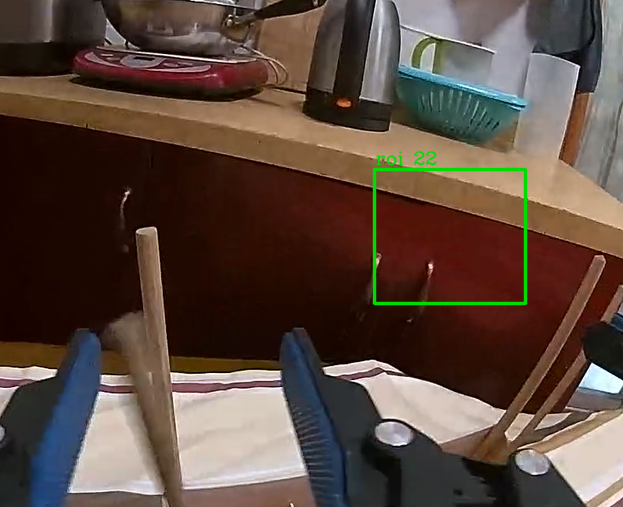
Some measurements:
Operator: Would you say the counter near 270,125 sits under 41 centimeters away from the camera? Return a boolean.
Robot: false
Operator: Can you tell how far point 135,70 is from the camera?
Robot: 67.7 centimeters
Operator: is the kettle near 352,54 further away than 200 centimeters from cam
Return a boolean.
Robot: false
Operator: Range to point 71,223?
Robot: 68.1 centimeters
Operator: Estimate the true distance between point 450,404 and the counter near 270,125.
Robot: 42.2 centimeters
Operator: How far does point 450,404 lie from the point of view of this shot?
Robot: 52.2 centimeters
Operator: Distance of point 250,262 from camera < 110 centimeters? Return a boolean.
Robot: true
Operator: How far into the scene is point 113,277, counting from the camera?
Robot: 70.5 centimeters
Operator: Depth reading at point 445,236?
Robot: 61.2 centimeters
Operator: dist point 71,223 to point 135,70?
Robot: 26.4 centimeters
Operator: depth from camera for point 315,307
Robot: 67.4 centimeters
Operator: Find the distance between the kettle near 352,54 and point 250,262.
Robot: 33.9 centimeters
